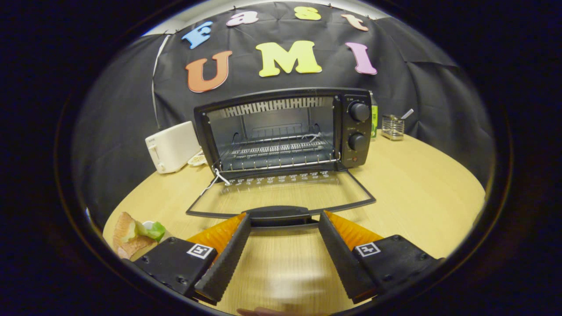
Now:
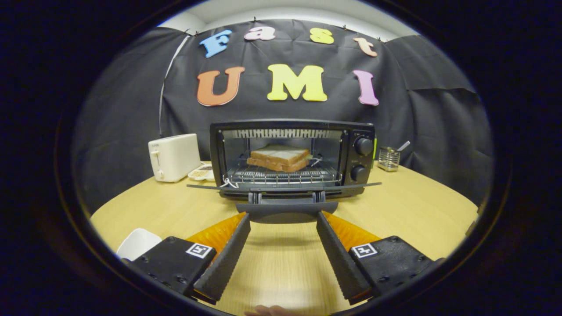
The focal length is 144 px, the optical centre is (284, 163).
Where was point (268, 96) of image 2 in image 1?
[260, 74]
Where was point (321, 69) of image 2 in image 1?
[312, 43]
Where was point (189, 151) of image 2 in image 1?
[185, 139]
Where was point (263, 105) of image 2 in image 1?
[256, 83]
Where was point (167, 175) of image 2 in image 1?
[167, 166]
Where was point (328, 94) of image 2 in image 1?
[322, 65]
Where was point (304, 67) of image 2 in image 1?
[293, 43]
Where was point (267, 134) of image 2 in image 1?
[256, 109]
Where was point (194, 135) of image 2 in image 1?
[189, 123]
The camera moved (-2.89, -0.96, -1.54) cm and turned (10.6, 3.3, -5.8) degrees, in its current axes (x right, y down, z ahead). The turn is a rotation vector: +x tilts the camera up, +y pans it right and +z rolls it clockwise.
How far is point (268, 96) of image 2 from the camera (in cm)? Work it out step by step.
Match in image 1: (260, 74)
Lens distortion: too large to triangulate
Depth ≈ 71.0 cm
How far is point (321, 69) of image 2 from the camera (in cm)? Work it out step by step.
Match in image 1: (312, 43)
Lens distortion: too large to triangulate
Depth ≈ 69.1 cm
